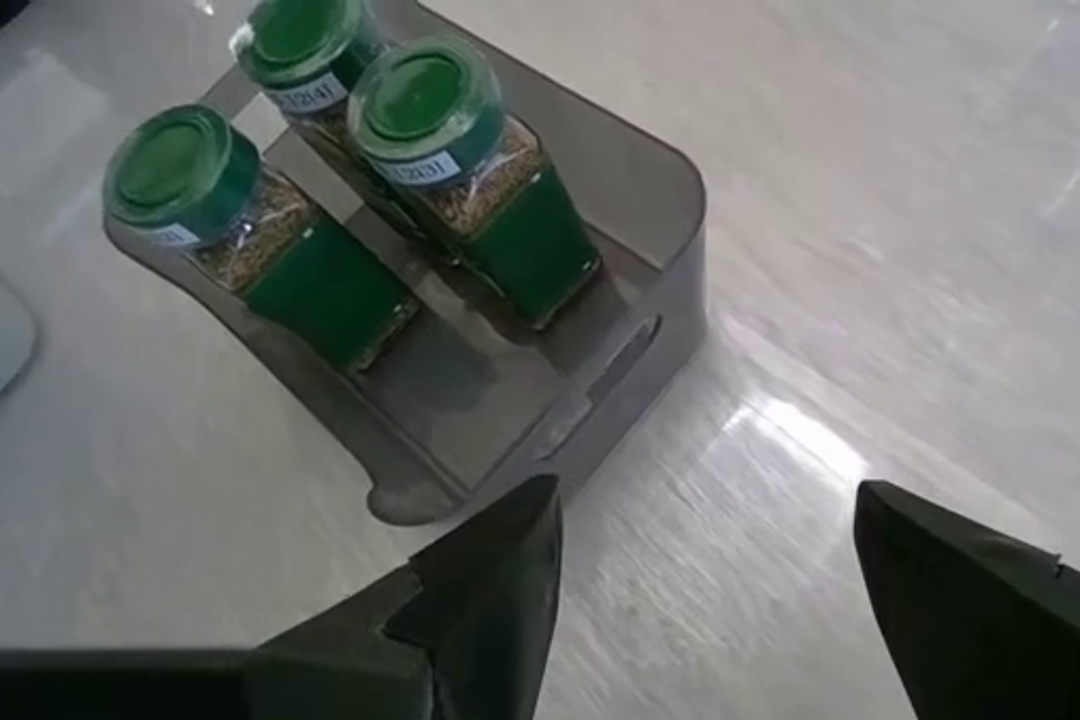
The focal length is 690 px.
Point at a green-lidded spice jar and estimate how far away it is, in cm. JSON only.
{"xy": [197, 192], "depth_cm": 20.5}
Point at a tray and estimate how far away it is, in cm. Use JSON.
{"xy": [491, 403], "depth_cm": 29.0}
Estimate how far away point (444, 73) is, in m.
0.208
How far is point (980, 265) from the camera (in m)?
0.267
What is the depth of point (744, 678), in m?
0.234
